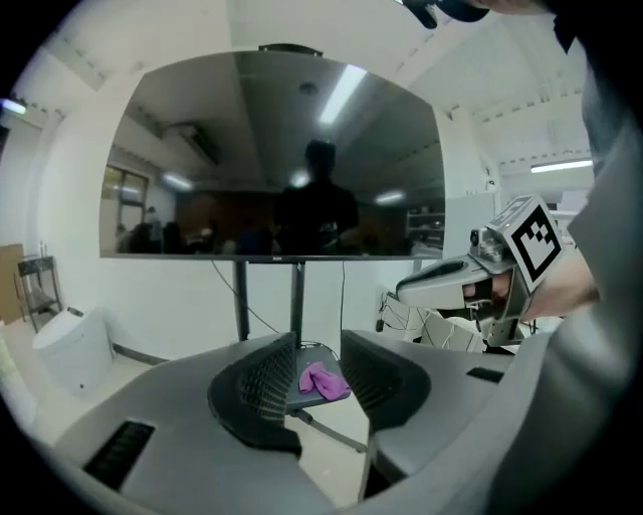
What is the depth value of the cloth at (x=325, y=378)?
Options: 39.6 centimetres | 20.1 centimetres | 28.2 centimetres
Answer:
39.6 centimetres
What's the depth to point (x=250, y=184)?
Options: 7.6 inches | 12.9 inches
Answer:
12.9 inches
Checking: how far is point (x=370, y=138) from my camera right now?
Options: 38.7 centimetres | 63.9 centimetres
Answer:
38.7 centimetres
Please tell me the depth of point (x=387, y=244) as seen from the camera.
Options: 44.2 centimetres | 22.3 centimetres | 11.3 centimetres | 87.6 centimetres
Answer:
44.2 centimetres
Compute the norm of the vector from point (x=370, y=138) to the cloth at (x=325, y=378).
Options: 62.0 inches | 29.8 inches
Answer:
29.8 inches
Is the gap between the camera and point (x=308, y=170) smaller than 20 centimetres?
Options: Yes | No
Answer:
No
